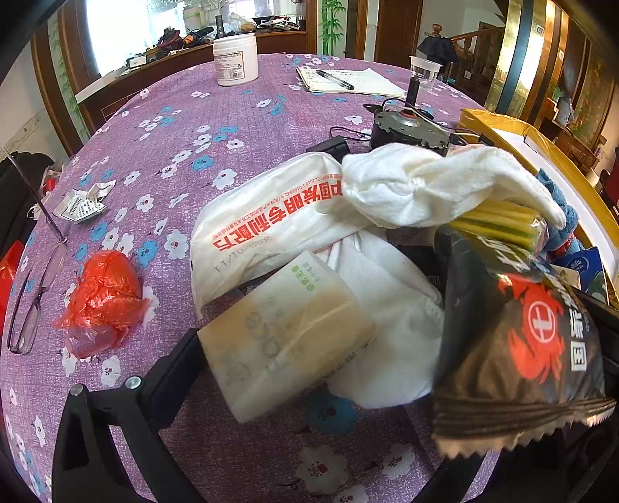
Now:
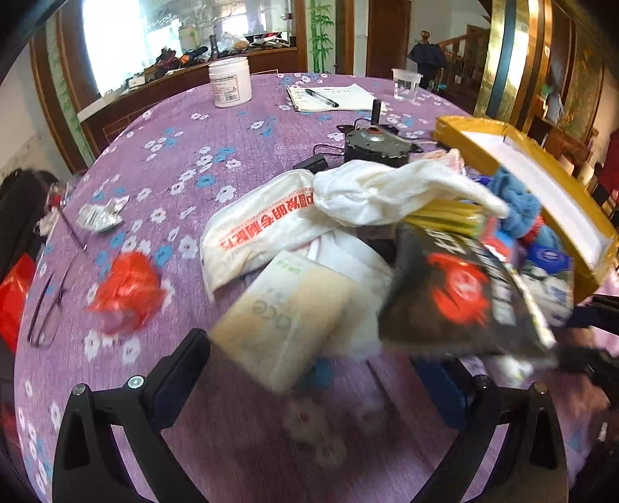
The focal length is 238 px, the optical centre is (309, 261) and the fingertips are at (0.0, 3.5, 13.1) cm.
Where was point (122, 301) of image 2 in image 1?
[94, 316]
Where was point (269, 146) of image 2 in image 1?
[277, 126]
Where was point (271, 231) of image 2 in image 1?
[282, 229]
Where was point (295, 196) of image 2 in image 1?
[315, 185]
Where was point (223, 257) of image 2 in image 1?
[217, 260]
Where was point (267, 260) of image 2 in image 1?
[276, 266]
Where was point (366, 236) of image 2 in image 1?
[398, 242]
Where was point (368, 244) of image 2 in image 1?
[403, 252]
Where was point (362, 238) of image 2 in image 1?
[394, 243]
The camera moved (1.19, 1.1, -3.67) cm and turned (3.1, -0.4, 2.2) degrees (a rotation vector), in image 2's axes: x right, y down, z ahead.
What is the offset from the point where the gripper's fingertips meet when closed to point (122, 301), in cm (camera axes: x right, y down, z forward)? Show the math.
Match in image 1: (94, 316)
Lens distortion: too large to triangulate
Depth by eye ≈ 11.7 cm
Right of the camera ≈ -12.1 cm
Down from the camera ≈ 2.6 cm
Offset = (right, down, depth) − fingertips = (-12.1, 2.6, 11.7) − (0.0, 3.5, 13.1) = (-12.1, -0.9, -1.4) cm
If I closed now, would that point be between the fingertips? no
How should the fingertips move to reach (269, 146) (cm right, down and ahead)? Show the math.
Match in image 1: (277, 126)
Lens distortion: too large to triangulate
Depth by eye ≈ 27.4 cm
Right of the camera ≈ -5.1 cm
Down from the camera ≈ -14.4 cm
Offset = (right, down, depth) − fingertips = (-5.1, -14.4, 27.4) − (0.0, 3.5, 13.1) = (-5.1, -17.9, 14.3) cm
If I closed now, would that point be between the fingertips? no
